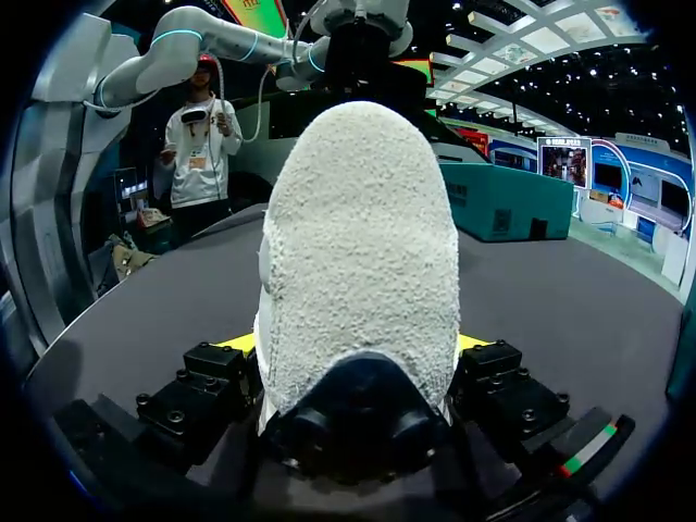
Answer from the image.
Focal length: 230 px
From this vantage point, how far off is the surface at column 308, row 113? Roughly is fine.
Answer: 88 inches
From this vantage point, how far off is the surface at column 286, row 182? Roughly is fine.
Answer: 3 inches
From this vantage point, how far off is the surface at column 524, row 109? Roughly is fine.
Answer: 163 inches
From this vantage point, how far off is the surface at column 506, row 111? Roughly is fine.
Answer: 177 inches
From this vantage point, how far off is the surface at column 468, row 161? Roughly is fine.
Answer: 97 inches
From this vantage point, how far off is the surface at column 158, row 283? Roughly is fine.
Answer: 9 inches
